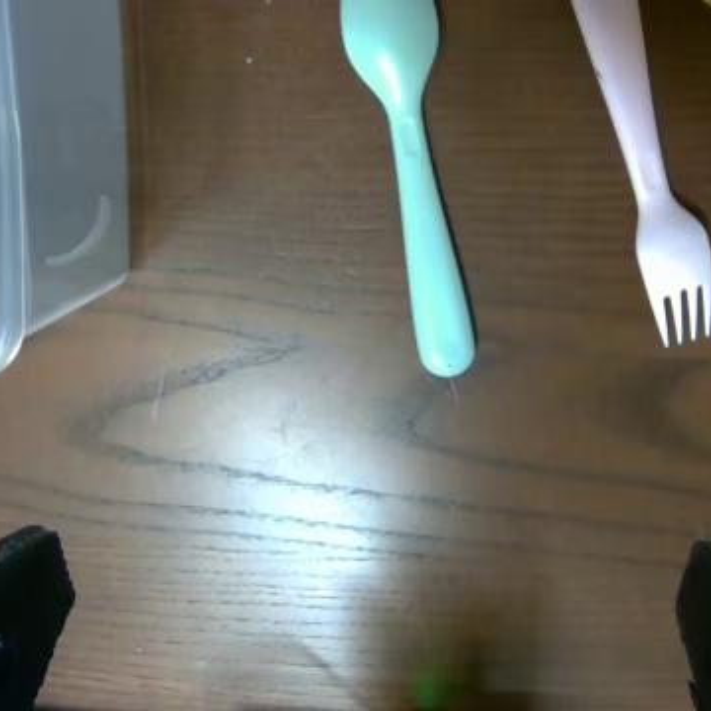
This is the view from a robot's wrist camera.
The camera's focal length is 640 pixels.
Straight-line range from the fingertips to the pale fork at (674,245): 192 mm.
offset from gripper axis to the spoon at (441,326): 29 mm to the right, 24 mm down.
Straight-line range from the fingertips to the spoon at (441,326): 166 mm.
